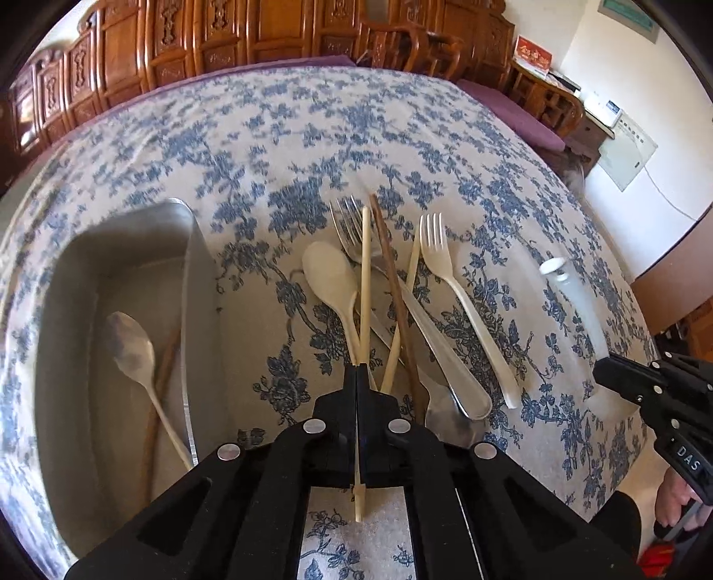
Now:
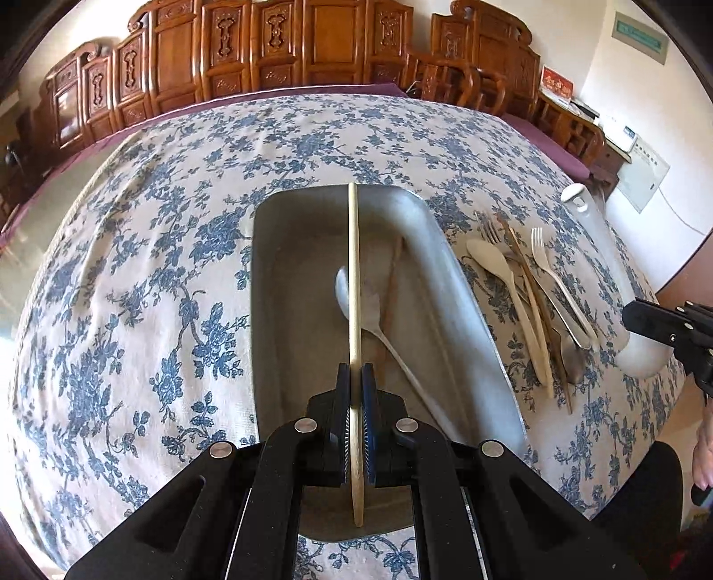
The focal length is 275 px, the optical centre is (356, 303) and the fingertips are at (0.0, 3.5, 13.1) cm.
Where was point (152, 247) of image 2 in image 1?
[37, 284]
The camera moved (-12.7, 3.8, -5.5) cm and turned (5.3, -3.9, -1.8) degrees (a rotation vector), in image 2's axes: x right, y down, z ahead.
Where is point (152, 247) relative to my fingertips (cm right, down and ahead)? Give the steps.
Same point in image 1: (37, 284)
Lens distortion: too large to triangulate
Depth by eye ≈ 21.3 cm
Right of the camera ≈ -20.3 cm
Down from the camera ≈ -5.6 cm
Offset = (right, down, depth) − fingertips = (-20.3, -5.6, 21.3) − (0.0, 3.5, 13.1) = (-20.3, -9.1, 8.2) cm
If I closed now, would that point be between the fingertips? no
